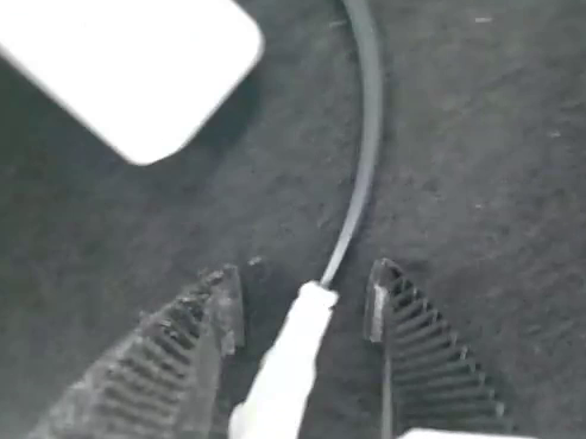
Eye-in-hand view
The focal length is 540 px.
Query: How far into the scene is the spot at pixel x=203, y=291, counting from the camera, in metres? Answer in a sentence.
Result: From the lens, the spot at pixel x=203, y=291 is about 0.112 metres away.
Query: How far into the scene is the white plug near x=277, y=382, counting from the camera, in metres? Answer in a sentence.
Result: From the lens, the white plug near x=277, y=382 is about 0.111 metres away.
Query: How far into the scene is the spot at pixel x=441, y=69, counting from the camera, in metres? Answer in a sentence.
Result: From the lens, the spot at pixel x=441, y=69 is about 0.114 metres away.
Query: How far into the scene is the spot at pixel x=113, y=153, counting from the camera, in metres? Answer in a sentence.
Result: From the lens, the spot at pixel x=113, y=153 is about 0.115 metres away.
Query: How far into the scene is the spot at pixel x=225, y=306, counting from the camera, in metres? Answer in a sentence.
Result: From the lens, the spot at pixel x=225, y=306 is about 0.114 metres away.
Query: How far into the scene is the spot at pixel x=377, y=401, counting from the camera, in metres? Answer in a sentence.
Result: From the lens, the spot at pixel x=377, y=401 is about 0.132 metres away.
